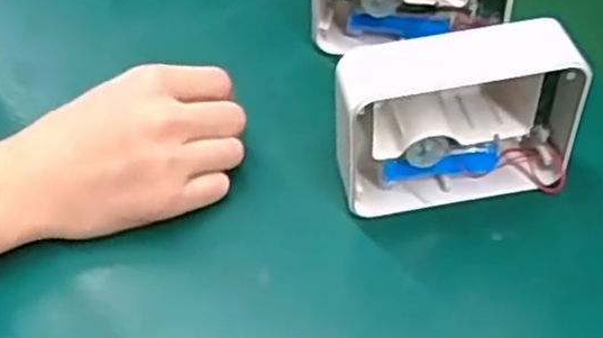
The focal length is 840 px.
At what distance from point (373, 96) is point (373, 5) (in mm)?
146

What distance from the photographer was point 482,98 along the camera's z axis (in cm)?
47.7

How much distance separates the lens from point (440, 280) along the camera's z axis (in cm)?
45.8

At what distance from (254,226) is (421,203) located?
9.9 centimetres

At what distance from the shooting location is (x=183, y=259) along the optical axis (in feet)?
1.55

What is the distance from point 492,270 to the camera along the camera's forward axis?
1.514 feet

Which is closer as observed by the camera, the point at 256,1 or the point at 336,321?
the point at 336,321

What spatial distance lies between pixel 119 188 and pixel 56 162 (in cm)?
3.8

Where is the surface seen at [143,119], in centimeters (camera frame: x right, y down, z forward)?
(-8.8, -2.7, 45.9)

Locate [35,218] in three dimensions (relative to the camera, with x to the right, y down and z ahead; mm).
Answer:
(-147, 27, 457)

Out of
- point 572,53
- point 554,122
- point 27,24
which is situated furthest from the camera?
point 27,24

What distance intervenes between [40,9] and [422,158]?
0.34m

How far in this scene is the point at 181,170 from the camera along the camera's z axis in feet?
1.53

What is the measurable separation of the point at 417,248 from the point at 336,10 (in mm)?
197

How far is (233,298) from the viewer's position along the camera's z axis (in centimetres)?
45.4

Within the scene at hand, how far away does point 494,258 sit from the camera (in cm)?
46.7

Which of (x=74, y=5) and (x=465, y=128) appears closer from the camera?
(x=465, y=128)

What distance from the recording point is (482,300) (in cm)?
44.8

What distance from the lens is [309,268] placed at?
46.1 centimetres

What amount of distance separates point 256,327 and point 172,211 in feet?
0.27

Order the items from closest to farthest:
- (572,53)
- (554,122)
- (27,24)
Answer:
(572,53) < (554,122) < (27,24)

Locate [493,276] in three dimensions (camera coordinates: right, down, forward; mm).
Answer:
(104, 58, 458)
